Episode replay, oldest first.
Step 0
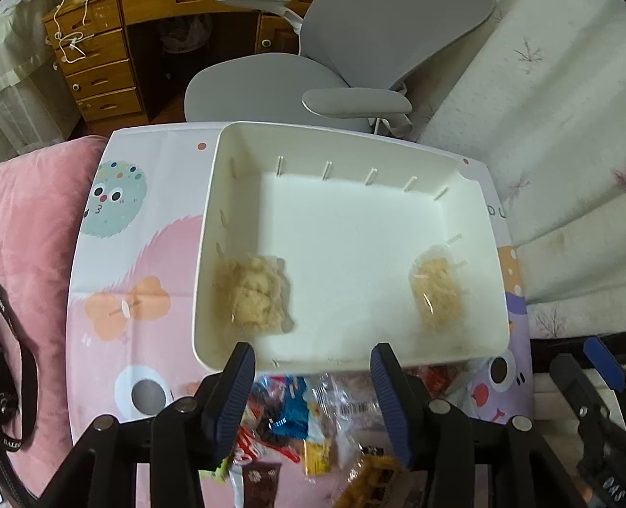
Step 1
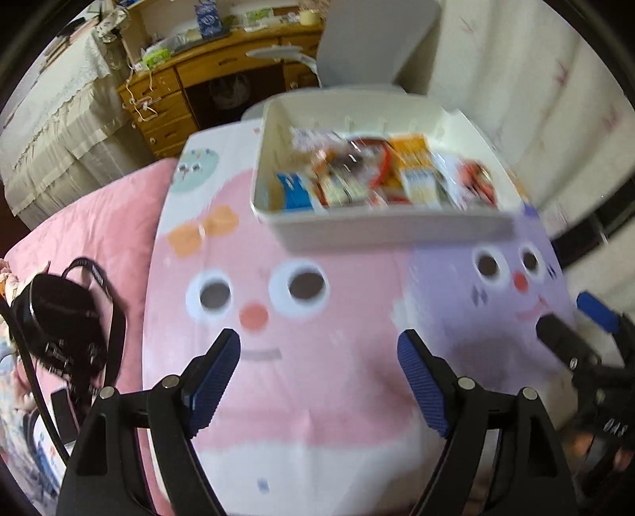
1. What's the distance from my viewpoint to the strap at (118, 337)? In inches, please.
14.4
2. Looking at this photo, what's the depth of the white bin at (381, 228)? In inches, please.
9.4
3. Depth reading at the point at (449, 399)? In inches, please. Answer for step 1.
2.5
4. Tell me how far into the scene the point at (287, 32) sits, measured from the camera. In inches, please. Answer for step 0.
32.2
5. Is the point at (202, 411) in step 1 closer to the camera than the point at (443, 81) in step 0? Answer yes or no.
yes
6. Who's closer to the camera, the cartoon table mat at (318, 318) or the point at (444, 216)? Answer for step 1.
point at (444, 216)
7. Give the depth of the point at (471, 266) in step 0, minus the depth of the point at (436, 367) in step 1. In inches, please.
9.9
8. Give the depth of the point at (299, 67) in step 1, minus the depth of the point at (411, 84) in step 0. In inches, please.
8.4
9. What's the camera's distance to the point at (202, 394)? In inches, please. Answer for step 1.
2.8
